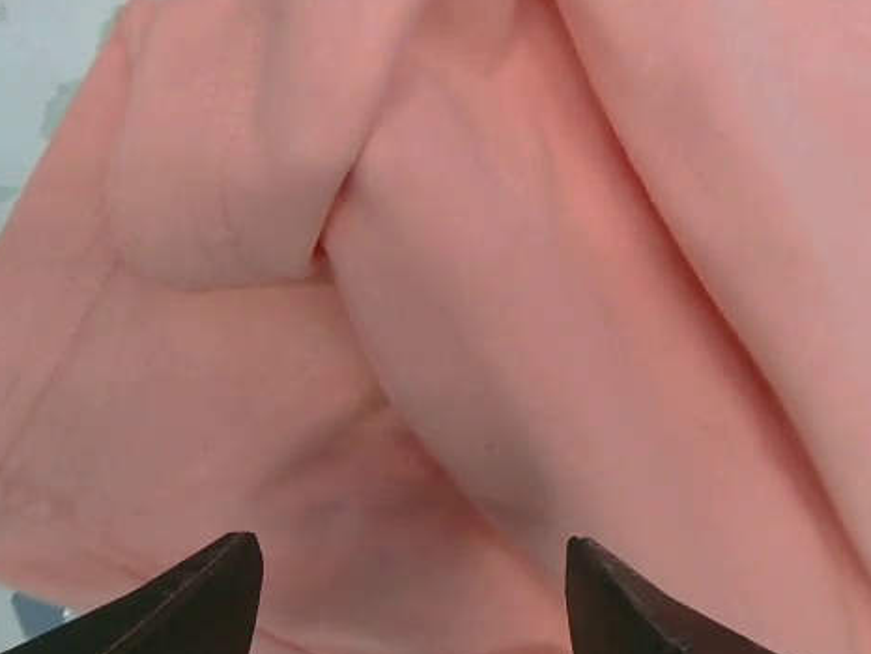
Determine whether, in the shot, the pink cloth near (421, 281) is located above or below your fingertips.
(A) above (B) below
A
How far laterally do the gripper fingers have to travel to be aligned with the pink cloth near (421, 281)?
0.2 centimetres right
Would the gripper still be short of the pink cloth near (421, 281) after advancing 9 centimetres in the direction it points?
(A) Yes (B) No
B
